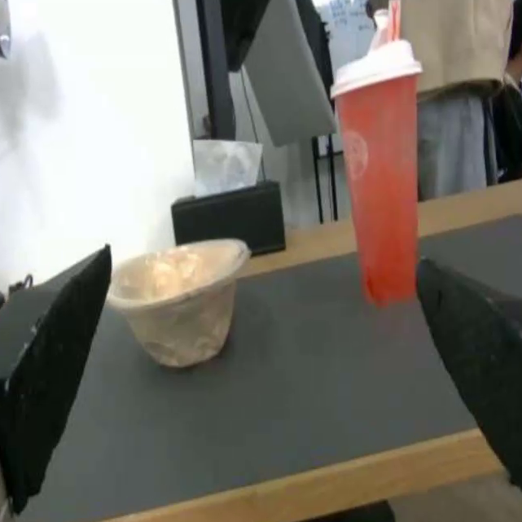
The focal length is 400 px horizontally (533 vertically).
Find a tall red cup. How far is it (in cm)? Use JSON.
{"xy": [375, 89], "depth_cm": 36.5}
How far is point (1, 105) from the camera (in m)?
0.818
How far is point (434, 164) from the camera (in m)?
1.227
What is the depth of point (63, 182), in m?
0.845
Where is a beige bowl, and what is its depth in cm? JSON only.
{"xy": [171, 313], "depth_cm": 33.0}
